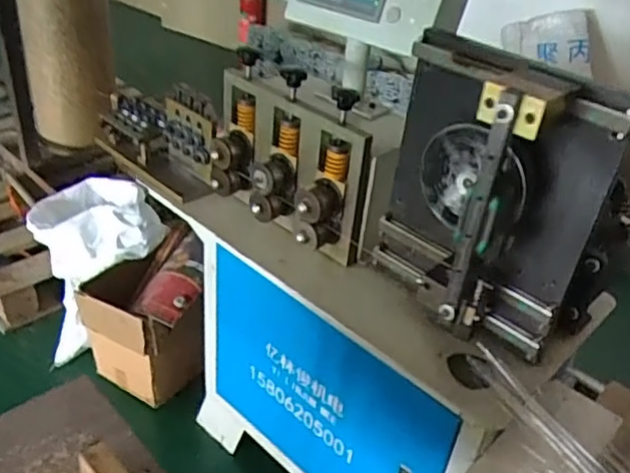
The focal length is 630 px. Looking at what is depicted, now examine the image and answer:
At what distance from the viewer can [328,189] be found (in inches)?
43.23

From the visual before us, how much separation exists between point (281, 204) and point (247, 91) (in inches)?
8.87

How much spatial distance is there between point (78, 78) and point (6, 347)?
952 millimetres

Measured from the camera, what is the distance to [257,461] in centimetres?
147.1

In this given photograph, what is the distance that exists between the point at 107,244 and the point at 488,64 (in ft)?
3.69

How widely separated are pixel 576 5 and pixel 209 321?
1.63m

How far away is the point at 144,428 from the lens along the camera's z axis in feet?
5.29

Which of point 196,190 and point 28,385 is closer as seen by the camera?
point 196,190

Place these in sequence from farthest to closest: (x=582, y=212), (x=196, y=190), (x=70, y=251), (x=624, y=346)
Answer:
(x=624, y=346) → (x=70, y=251) → (x=196, y=190) → (x=582, y=212)

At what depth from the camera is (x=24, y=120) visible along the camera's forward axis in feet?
6.99

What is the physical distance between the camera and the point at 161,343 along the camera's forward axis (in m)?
1.50

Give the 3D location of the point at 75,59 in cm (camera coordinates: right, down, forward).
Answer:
(-81.2, -60.0, 212.1)

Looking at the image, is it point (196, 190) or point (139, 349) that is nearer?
point (196, 190)

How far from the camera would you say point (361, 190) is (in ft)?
3.55

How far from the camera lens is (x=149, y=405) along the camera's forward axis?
62.71 inches

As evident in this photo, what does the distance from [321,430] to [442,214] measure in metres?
0.55

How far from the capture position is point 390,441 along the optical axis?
1.11 m

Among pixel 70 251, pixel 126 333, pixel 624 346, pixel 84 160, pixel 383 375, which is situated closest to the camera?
pixel 383 375

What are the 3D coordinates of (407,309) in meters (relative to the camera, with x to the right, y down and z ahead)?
(0.156, 0.123, 1.062)

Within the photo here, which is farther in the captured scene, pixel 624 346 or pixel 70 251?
pixel 624 346

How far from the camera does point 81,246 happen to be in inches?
64.10

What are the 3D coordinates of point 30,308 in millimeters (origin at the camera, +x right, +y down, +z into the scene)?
(-787, 198, 1729)

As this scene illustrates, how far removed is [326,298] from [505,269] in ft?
1.05
